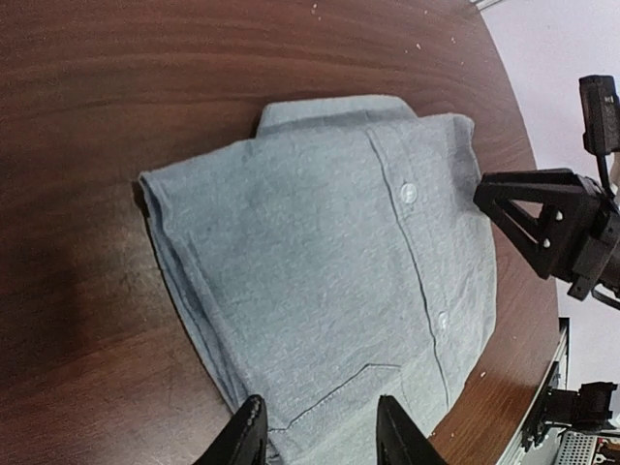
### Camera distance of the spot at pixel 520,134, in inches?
Somewhere near 18.1 inches.

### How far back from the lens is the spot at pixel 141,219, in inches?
Estimated at 5.3 inches.

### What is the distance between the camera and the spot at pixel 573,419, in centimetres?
I'd estimate 37.1 centimetres.

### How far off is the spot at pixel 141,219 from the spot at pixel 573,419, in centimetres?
approx 63.8 centimetres

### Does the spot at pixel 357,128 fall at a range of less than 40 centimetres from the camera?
Yes

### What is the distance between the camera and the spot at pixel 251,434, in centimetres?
Depth: 7.2 centimetres.

